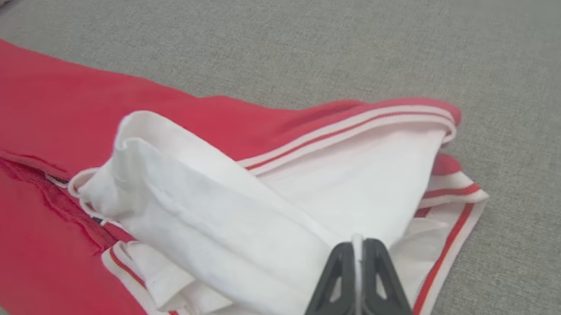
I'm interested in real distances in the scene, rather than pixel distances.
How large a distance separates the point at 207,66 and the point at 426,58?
0.470 ft

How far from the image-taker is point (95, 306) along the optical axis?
18.9 centimetres

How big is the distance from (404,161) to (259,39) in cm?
17.0

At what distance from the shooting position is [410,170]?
14.2 centimetres

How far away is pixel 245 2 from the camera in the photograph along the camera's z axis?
31.3cm

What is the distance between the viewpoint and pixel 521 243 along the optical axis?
0.147 meters

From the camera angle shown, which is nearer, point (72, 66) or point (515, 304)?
point (515, 304)

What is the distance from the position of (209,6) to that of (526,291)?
29.4 cm

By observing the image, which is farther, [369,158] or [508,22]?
[508,22]

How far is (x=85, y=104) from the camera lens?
0.268 meters

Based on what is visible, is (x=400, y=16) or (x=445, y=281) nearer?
(x=445, y=281)

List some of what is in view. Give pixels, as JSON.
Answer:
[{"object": "garment", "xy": [232, 218]}]

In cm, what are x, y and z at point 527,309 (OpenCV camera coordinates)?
(10.0, 6.1, 13.1)

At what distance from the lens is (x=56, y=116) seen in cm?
26.5

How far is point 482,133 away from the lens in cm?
18.7

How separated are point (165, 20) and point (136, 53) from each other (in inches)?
1.53

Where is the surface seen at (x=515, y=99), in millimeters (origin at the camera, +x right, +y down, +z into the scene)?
(129, -34, 195)

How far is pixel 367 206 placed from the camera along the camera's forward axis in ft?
0.467
